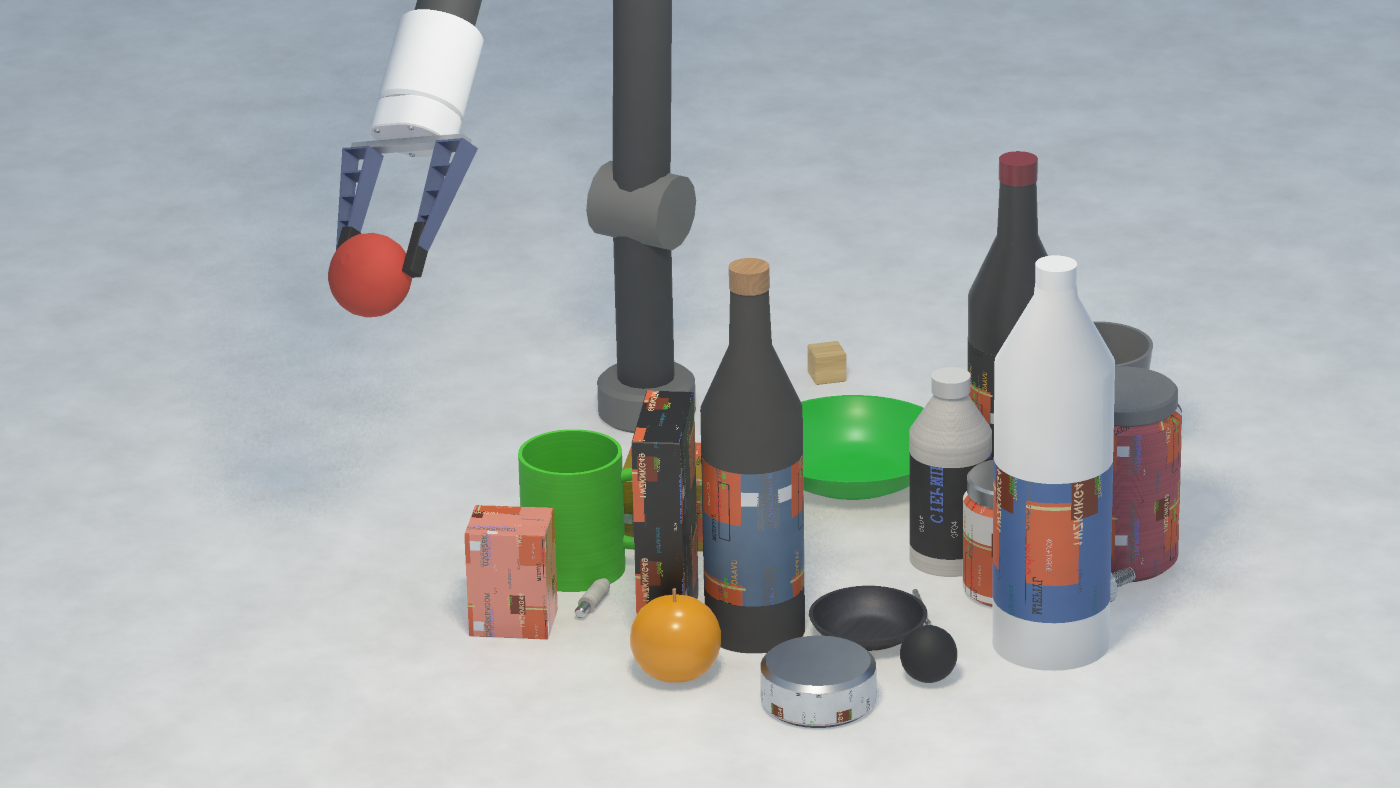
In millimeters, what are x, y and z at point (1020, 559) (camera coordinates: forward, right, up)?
(3401, 236, -122)

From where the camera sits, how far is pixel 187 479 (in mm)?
3751

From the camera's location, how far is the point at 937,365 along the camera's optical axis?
12.865 feet

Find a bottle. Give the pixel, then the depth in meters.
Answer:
(943, 471), 3.532 meters

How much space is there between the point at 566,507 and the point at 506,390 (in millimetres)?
380

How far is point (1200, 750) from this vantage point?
3320mm

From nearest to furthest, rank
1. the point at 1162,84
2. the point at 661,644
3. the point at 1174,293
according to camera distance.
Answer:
the point at 661,644 → the point at 1174,293 → the point at 1162,84

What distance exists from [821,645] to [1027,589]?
0.518 ft

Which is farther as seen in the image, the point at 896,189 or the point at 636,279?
the point at 896,189

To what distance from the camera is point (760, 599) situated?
3445 millimetres

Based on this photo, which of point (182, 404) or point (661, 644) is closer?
point (661, 644)

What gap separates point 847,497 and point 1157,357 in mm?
392

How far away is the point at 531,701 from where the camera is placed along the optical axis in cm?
340.5

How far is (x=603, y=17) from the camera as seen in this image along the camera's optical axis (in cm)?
469.5

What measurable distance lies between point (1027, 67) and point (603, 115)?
1.408 feet

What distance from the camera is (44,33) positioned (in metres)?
4.685

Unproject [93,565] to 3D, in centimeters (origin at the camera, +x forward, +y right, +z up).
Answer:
(361.7, -47.5, -13.4)

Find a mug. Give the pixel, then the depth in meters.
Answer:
(579, 502), 3.528 meters

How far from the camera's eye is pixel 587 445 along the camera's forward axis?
3590mm
